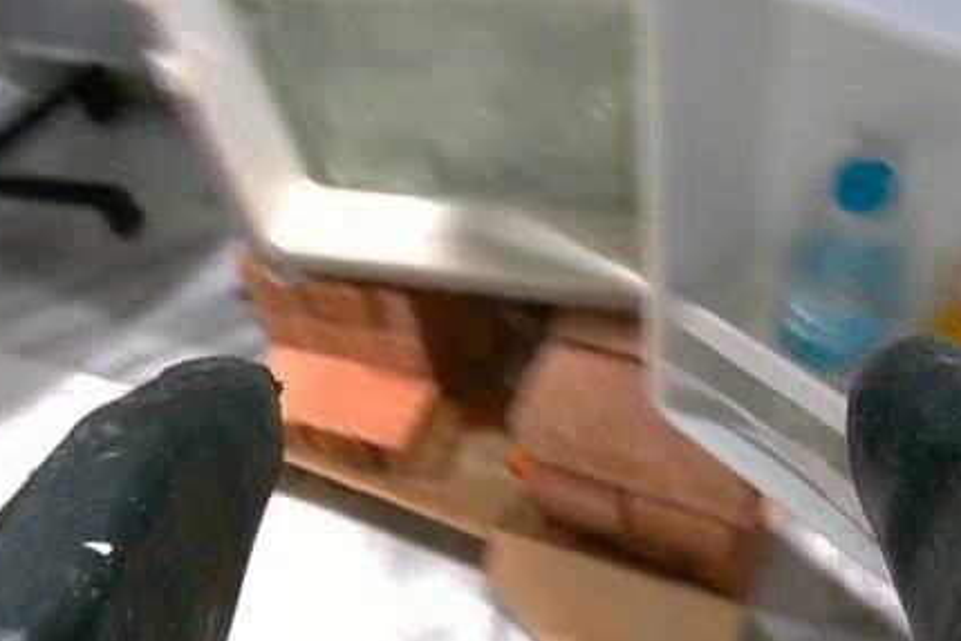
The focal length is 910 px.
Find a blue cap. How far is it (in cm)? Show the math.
Location: (865, 175)
Opposite edges: (836, 186), (892, 186)
Span in pixels = 892 - 836 = 56 px
True span ≈ 2.6 cm
Depth = focal length * true span / span in pixels = 910 * 2.6 / 56 = 42.2 cm
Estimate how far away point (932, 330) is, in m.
0.47
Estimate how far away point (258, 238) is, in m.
0.86
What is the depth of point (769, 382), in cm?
53.0
